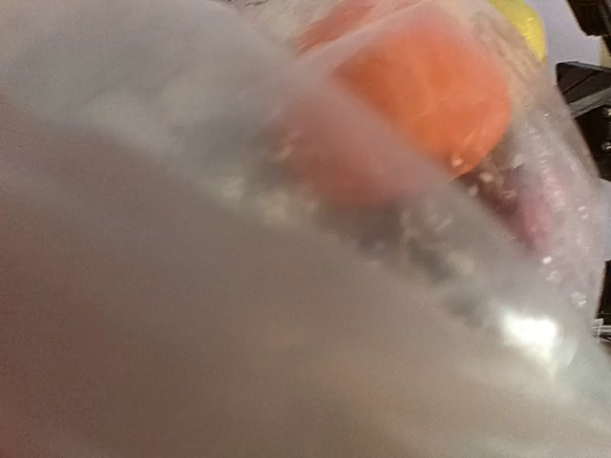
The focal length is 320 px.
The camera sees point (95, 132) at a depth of 78 millimetres.
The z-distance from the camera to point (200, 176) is 95 millimetres.
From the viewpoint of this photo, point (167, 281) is 88 millimetres away.
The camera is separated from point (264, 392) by 98 millimetres.
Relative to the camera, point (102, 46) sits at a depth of 80 millimetres.
